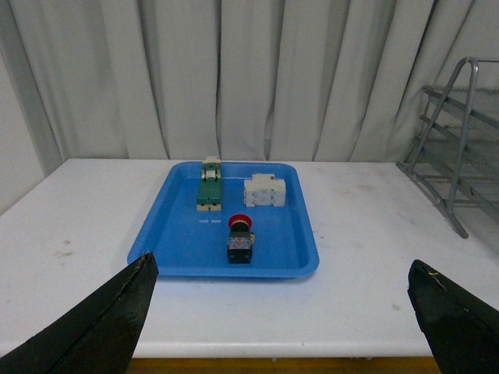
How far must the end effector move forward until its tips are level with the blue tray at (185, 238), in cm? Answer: Looking down the gripper's axis, the fingertips are behind the blue tray at (185, 238) by 33.5 centimeters.
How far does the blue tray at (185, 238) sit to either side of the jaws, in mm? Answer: The lateral move that lines the hand up with the blue tray at (185, 238) is 114 millimeters left.
